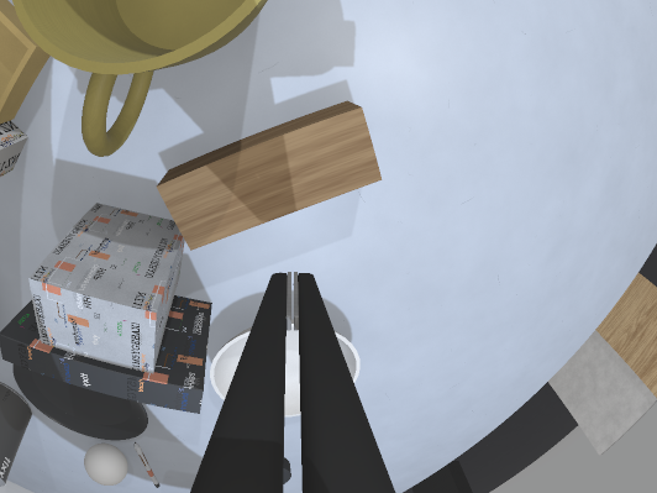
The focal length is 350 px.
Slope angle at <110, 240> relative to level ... 90 degrees
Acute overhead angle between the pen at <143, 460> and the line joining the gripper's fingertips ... 84 degrees
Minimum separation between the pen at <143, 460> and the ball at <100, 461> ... 1.6 cm
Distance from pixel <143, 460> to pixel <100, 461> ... 6.3 cm
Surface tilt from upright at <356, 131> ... 90 degrees
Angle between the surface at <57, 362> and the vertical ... 78 degrees
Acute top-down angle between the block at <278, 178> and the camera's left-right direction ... 17 degrees
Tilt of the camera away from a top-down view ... 32 degrees
